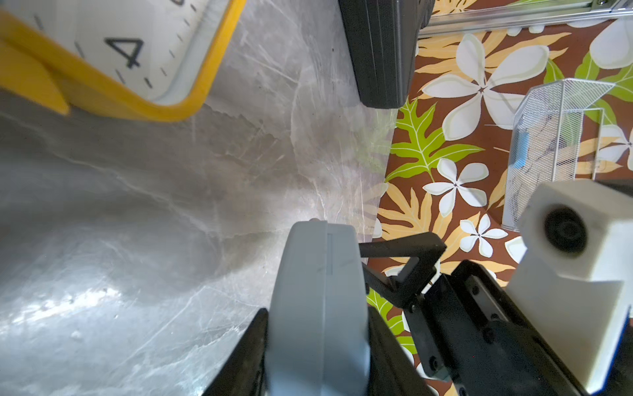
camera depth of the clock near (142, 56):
7.6 centimeters.
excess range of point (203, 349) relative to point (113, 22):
9.5 centimeters.
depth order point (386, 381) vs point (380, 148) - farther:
Point (380, 148).
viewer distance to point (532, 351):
10.6 centimeters.
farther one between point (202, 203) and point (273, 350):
Point (202, 203).
